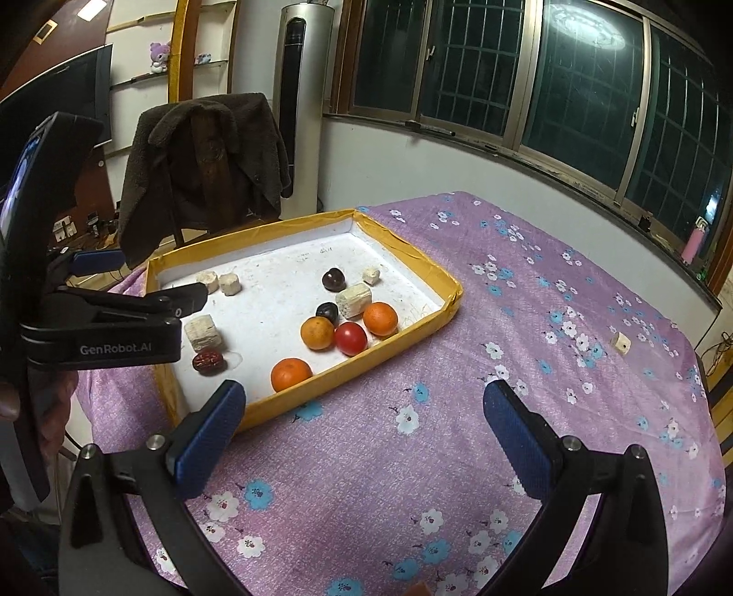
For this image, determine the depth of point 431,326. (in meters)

0.266m

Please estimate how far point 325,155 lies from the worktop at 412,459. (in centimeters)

212.3cm

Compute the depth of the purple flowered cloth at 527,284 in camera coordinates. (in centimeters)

38.8cm

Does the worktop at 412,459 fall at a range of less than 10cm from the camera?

No

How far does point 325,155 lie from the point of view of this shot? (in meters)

1.897m

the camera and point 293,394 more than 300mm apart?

No

